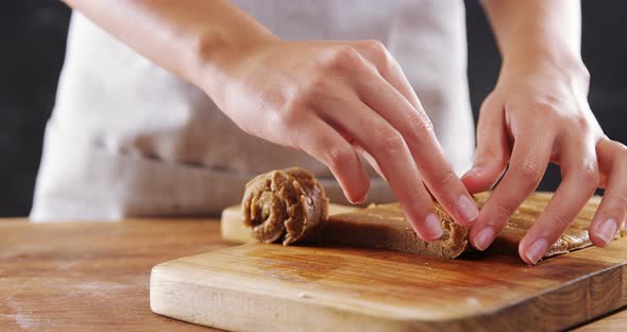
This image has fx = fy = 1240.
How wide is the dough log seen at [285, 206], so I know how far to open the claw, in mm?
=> Approx. 53mm
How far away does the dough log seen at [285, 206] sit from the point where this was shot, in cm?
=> Approx. 88cm
